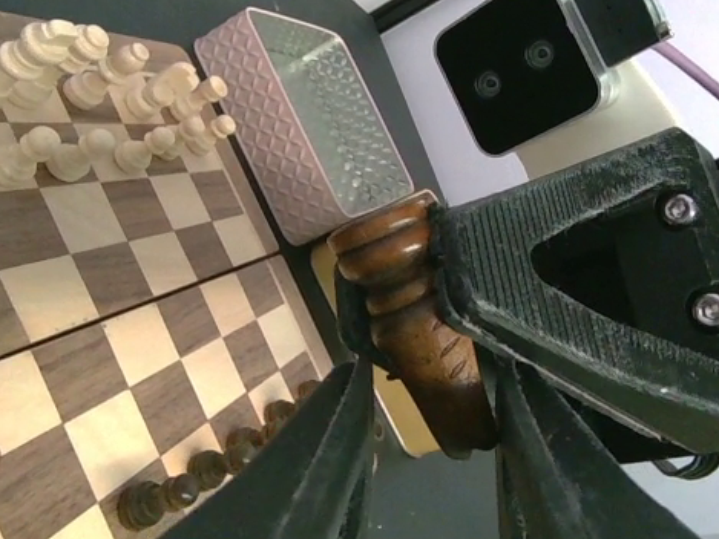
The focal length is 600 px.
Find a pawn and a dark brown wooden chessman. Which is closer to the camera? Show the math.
Pawn: pixel (69, 163), depth ~ 24.6 cm
Dark brown wooden chessman: pixel (379, 250), depth ~ 8.2 cm
Compare the depths: 8.2 < 24.6
Answer: dark brown wooden chessman
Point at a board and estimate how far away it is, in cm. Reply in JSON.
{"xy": [100, 411], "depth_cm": 22.0}
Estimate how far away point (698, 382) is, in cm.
9.9
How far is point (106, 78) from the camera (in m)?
0.270
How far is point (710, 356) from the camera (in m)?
0.107
